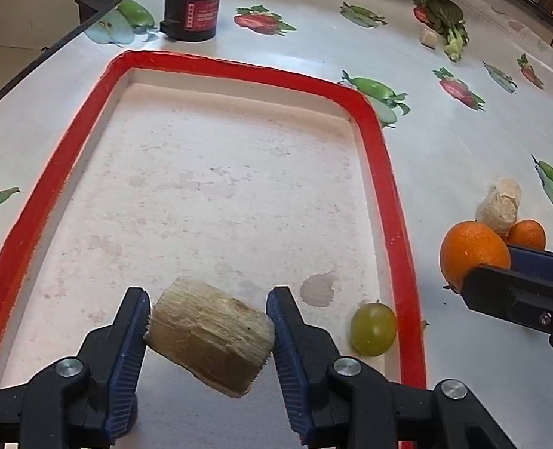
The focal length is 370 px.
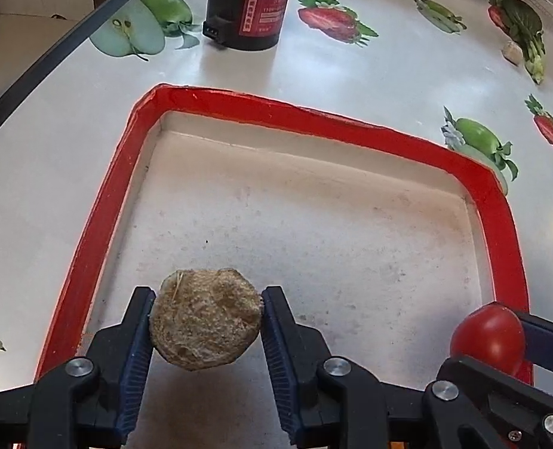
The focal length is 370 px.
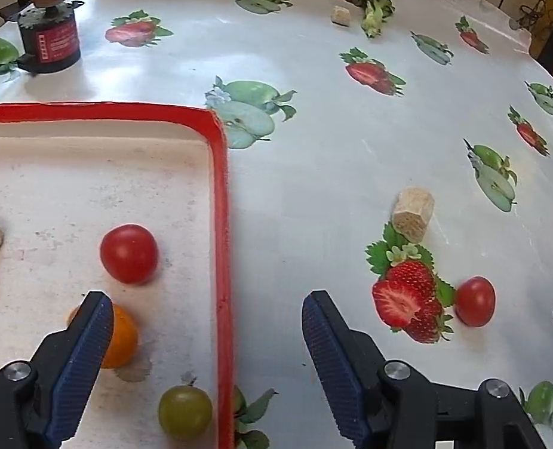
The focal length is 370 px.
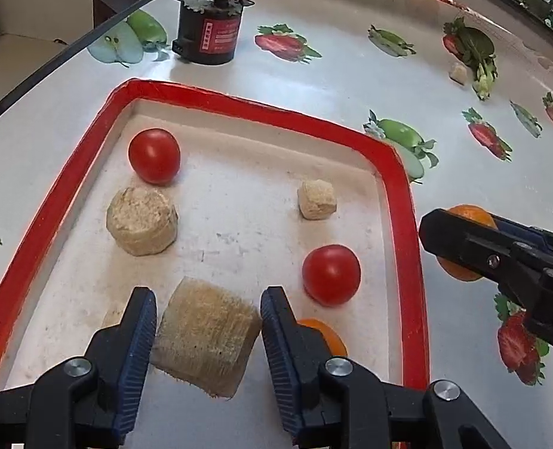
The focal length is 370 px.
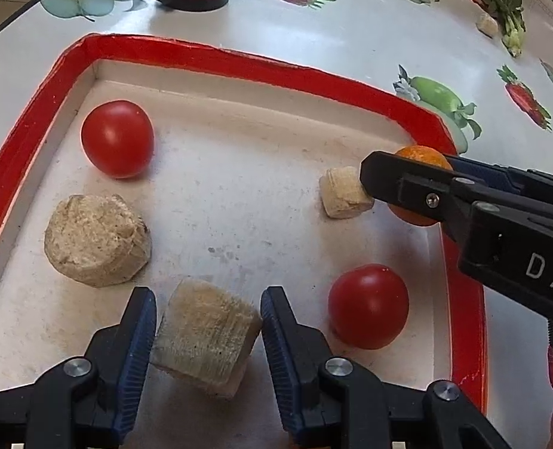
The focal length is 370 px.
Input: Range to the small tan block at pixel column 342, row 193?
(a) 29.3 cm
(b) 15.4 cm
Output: (b) 15.4 cm
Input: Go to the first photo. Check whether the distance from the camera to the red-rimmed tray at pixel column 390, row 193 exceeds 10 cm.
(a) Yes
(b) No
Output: (a) Yes
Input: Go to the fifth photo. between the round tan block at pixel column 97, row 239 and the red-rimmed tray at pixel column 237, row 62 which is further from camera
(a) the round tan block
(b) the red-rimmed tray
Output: (b) the red-rimmed tray
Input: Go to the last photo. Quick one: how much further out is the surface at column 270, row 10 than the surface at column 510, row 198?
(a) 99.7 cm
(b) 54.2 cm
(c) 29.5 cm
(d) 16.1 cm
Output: (d) 16.1 cm
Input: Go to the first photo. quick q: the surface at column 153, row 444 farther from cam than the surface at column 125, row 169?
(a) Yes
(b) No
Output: (b) No
